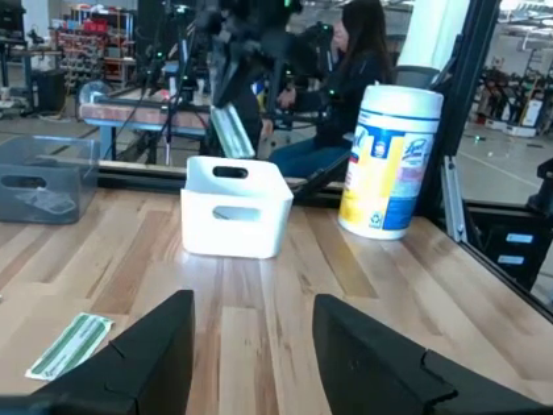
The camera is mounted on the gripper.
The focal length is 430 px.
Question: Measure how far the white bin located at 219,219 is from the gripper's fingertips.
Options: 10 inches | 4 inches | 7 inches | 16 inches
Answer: 16 inches

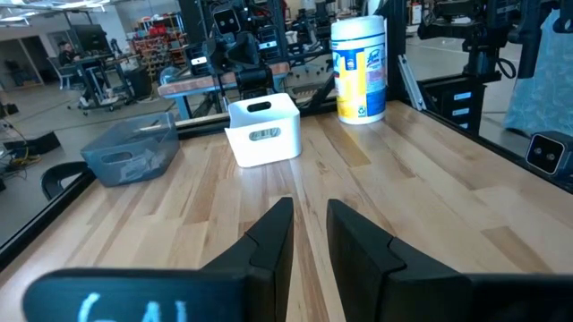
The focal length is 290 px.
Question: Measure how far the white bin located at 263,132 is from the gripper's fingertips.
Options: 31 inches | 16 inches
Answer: 16 inches

